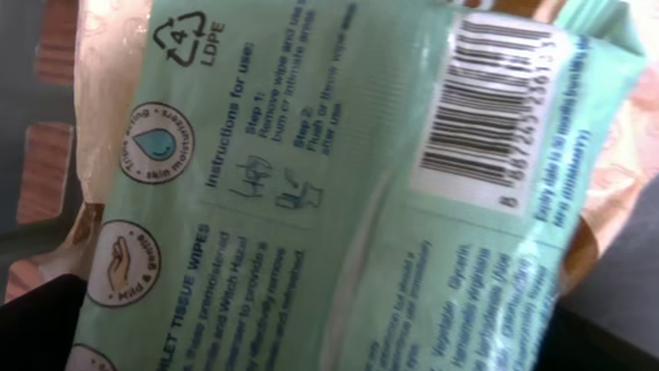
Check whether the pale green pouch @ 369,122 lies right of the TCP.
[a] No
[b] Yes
[b] Yes
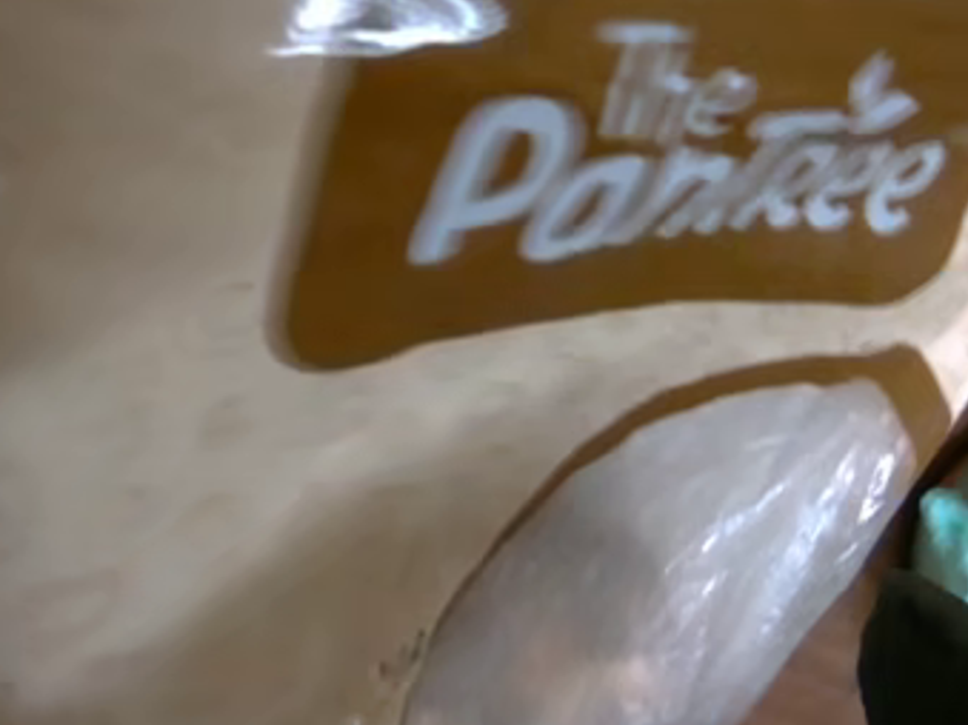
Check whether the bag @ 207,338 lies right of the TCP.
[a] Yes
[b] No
[b] No
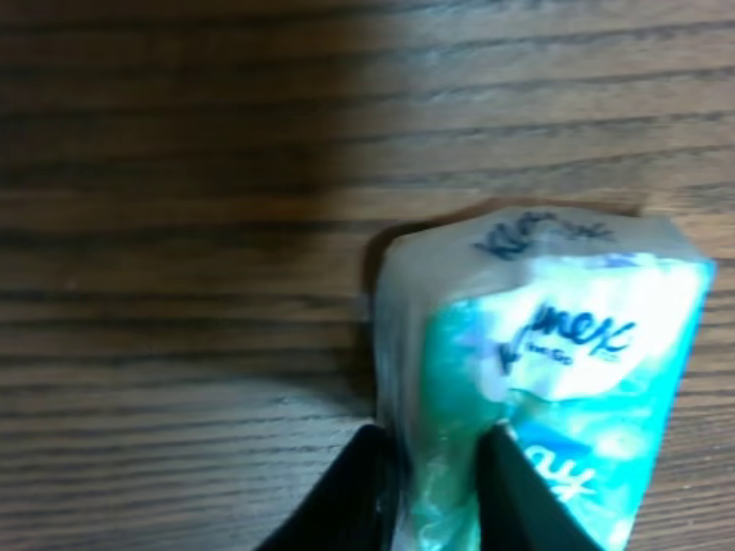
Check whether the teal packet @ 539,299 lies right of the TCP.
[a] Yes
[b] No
[a] Yes
